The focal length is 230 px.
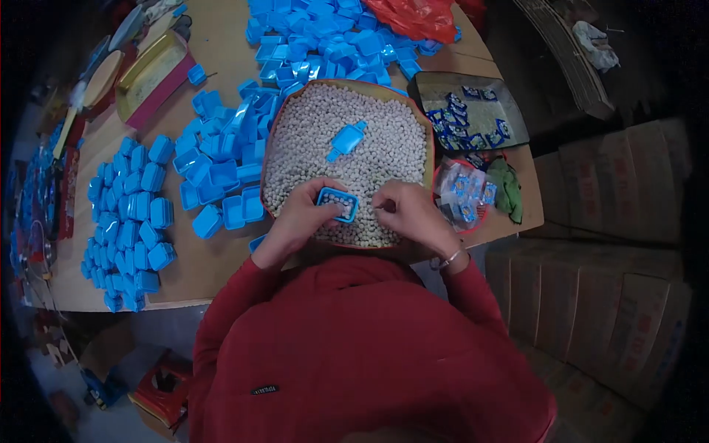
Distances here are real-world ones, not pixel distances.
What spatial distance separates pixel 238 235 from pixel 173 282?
201 mm

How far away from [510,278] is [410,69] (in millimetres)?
1162

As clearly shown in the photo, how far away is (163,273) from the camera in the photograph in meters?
0.371

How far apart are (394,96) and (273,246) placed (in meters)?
0.358

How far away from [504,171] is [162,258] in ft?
2.493

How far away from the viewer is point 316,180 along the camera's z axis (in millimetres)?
318

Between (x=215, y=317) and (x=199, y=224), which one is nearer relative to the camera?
(x=215, y=317)

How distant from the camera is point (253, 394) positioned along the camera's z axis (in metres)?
0.151

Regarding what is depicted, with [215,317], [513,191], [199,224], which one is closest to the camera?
[215,317]

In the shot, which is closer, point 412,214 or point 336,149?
point 412,214

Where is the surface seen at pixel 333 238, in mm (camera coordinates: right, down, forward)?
(-34, 14, 377)

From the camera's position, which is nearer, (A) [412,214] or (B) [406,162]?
(A) [412,214]

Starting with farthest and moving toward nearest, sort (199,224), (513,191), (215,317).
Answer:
(513,191), (199,224), (215,317)

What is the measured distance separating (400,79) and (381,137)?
6.90 inches

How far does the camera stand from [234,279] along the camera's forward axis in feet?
0.930

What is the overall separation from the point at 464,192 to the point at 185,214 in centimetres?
57.0

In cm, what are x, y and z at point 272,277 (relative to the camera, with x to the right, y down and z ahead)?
(-11.5, 6.7, 30.0)

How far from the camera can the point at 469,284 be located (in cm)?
31.6

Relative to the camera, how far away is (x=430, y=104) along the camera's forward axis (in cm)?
43.3

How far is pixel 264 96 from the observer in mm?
352

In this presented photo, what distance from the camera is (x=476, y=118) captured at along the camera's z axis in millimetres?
440

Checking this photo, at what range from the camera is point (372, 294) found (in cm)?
27.1

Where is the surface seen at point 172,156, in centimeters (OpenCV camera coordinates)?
(-40.7, -16.4, 36.8)
